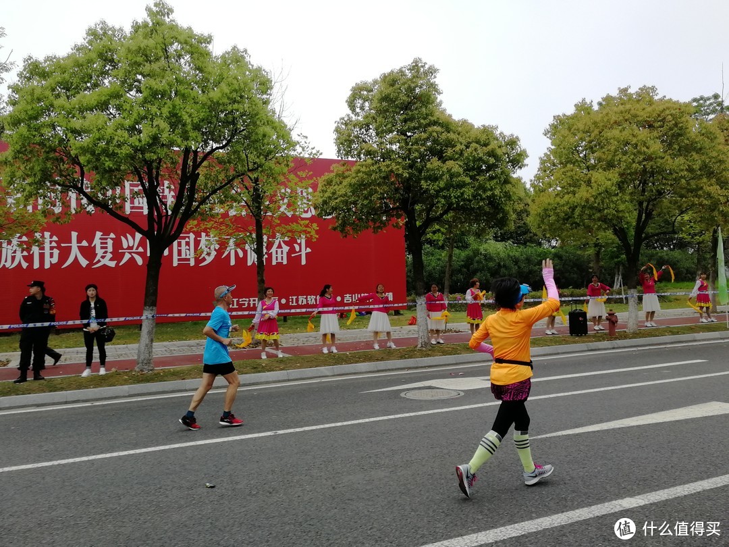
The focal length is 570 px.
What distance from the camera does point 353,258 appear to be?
24.3 metres

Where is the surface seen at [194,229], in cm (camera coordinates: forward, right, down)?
(2100, -623, -159)

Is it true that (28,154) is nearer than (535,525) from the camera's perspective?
No

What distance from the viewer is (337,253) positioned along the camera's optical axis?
24094mm

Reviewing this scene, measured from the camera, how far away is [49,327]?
1129 cm

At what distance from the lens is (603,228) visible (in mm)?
17359

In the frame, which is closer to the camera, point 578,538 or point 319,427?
point 578,538

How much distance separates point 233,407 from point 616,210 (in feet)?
41.3

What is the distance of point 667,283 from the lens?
43.5m

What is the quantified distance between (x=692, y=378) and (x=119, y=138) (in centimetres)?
1063

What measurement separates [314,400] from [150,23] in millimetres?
8039

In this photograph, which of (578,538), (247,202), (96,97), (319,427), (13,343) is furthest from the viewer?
(13,343)

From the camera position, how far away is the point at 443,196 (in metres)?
13.3

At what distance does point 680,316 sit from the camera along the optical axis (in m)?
23.7

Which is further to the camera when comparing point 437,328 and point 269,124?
point 437,328

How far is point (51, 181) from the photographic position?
442 inches

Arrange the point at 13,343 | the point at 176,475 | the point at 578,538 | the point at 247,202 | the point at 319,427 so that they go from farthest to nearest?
1. the point at 13,343
2. the point at 247,202
3. the point at 319,427
4. the point at 176,475
5. the point at 578,538

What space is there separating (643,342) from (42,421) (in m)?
14.7

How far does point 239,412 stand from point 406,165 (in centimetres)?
756

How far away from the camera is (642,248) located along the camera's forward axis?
1804 inches

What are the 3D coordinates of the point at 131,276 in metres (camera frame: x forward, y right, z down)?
(21.17, -8.58, 0.11)

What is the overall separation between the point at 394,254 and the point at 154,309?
14.4 m

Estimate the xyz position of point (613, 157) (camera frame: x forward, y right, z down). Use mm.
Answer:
(16641, 7209, -3355)
